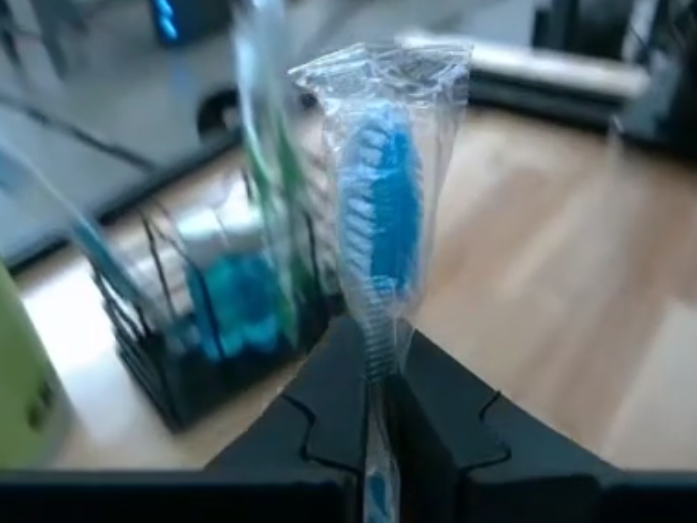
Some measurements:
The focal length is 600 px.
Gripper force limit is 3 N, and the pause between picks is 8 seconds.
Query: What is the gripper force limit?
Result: The gripper force limit is 3 N.
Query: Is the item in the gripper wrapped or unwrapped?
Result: Wrapped in clear plastic
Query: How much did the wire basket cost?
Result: Can't tell from the photo
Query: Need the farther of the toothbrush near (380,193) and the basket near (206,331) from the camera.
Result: The basket
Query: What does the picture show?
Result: A black gripper holds a blue toothbrush in clear plastic above a wooden surface, with a black wire basket of items behind it.
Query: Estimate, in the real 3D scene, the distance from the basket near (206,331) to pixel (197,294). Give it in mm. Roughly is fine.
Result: 29 mm
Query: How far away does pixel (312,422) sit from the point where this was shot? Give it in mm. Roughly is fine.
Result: 68 mm
